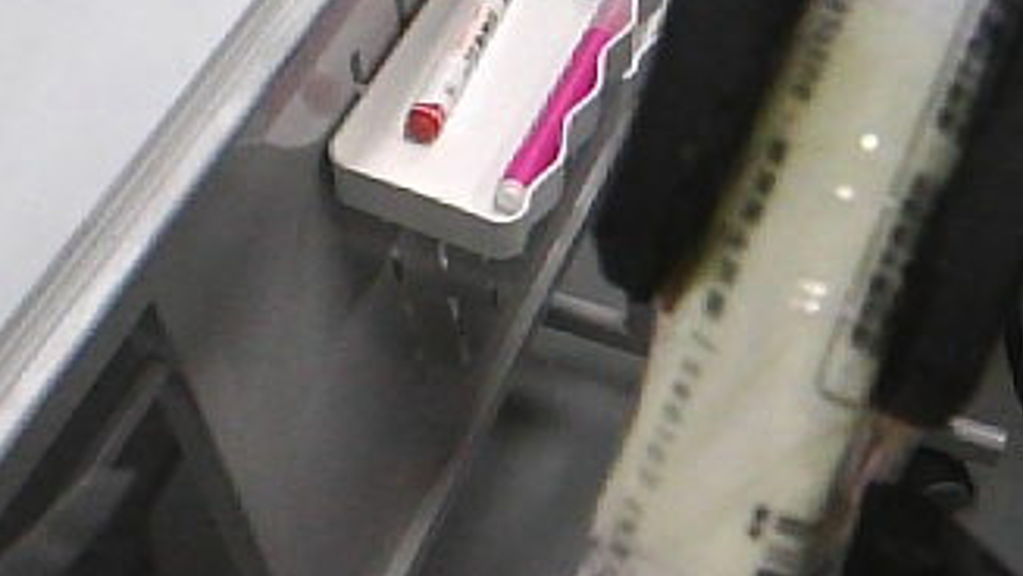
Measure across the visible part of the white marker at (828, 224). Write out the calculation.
True size ≈ 1.2 cm
Edges: (731, 188), (907, 254)
Apparent size = √((907 − 731)² + (254 − 188)²) = 188 px
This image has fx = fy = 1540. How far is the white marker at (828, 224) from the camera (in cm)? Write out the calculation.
Distance from the camera = focal length × true size / apparent size = 1540 × 1.2 / 188 = 9.8 cm
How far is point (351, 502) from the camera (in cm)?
70.3
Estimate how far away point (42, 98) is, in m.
0.394
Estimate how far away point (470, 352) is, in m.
0.835
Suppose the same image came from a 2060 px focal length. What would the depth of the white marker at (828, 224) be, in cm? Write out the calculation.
Distance from the camera = focal length × true size / apparent size = 2060 × 1.2 / 188 = 13.1 cm
